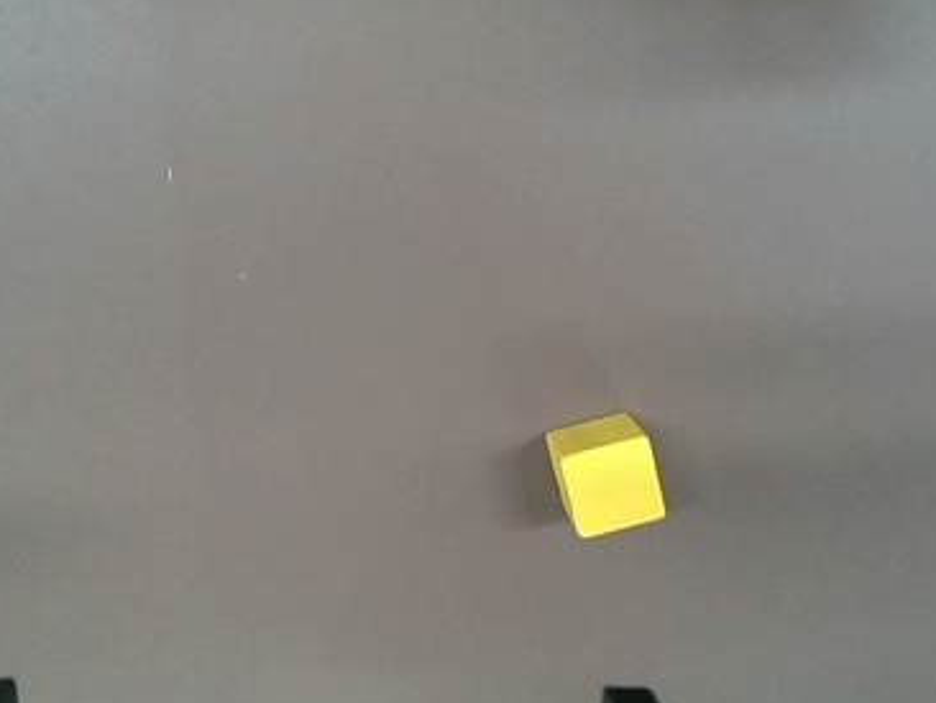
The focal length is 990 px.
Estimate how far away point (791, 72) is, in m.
0.53
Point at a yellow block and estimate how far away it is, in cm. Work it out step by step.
Pixel: (602, 461)
Edges: (592, 419), (621, 528)
Span in the image = sqrt((621 - 592)^2 + (528 - 419)^2) = 113 px
True span ≈ 6.2 cm
Distance = focal length * true span / span in the image = 990 * 6.2 / 113 = 54.3 cm
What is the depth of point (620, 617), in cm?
59.6
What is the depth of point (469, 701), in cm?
61.0
